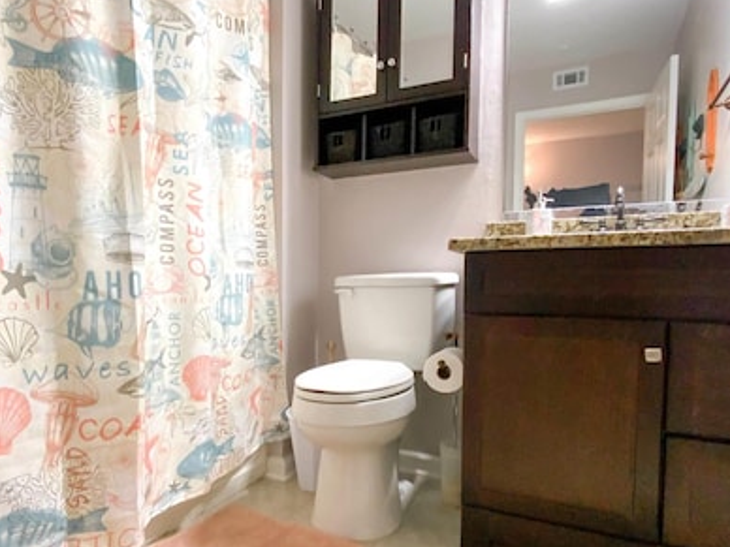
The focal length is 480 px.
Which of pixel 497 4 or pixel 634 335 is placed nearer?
pixel 634 335

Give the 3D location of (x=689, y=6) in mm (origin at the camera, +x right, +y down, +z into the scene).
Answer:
(981, -812, 1699)

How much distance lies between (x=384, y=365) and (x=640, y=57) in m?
1.28

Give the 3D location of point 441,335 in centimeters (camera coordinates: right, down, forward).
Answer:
(25, 22, 169)

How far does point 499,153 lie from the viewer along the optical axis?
1.82 metres

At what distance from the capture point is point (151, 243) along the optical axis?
117cm

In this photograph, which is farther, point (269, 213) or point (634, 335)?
point (269, 213)

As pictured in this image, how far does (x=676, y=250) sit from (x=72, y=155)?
1.33 metres

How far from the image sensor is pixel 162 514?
50.6 inches

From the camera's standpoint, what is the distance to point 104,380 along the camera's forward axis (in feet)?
3.34

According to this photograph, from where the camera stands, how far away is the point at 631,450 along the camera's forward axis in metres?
1.15

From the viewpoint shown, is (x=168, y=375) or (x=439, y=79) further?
(x=439, y=79)

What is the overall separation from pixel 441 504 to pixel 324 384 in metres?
0.66

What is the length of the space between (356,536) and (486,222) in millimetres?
1139

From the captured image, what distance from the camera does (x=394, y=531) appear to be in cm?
141

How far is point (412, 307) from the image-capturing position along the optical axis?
1.62m

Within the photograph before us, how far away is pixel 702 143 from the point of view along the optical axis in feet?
5.37

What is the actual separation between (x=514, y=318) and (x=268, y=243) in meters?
0.84

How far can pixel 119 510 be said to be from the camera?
102 cm

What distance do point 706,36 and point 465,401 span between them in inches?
53.4

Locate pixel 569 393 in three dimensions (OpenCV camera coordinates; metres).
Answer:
(0.48, 0.30, 1.21)
